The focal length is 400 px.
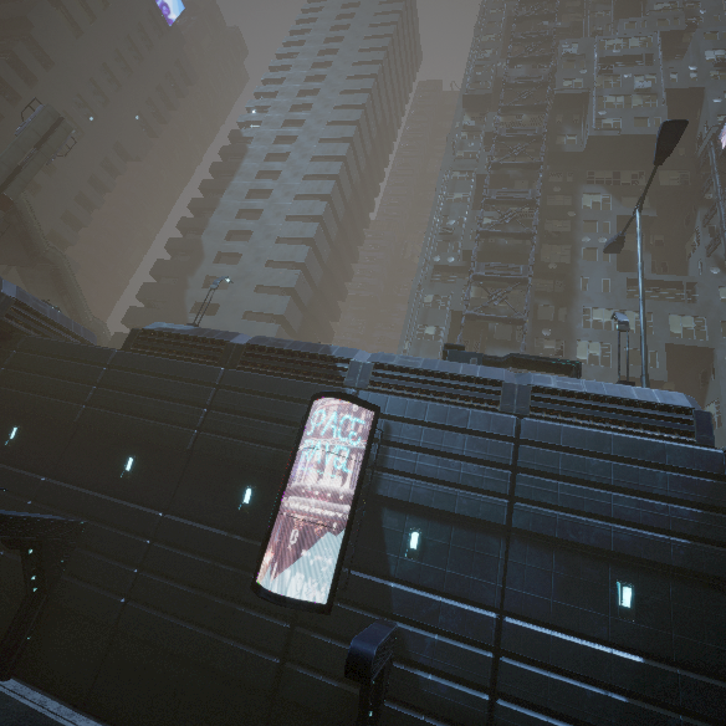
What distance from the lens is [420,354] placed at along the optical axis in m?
31.3

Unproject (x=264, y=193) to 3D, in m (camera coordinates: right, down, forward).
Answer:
(-11.06, -19.18, 44.61)

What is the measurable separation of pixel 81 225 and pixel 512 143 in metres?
50.3

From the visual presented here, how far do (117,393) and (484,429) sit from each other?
15613 mm

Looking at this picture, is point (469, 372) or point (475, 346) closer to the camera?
point (469, 372)

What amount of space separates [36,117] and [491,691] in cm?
4329

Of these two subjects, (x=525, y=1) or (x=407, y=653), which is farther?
(x=525, y=1)

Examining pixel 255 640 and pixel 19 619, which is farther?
pixel 19 619

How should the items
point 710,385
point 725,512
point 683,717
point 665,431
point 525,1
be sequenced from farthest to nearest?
1. point 525,1
2. point 710,385
3. point 665,431
4. point 725,512
5. point 683,717

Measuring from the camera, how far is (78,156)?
47.1 m

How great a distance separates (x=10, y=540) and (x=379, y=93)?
57.9 m

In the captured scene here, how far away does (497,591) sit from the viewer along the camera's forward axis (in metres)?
11.9

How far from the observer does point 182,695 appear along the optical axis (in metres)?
12.5

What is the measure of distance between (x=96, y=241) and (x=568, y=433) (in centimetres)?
8214

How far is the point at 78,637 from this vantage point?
13927mm

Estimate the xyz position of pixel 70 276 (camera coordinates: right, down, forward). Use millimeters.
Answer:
(-26158, -7797, 35991)

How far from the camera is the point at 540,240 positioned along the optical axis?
33523 mm

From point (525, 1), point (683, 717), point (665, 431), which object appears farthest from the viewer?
point (525, 1)

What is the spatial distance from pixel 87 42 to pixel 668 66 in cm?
6386

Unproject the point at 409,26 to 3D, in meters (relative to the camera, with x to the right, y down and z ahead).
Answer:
(7.20, -51.43, 59.43)

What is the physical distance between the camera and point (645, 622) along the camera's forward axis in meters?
10.8

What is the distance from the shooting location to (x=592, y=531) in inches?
465

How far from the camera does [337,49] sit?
2125 inches
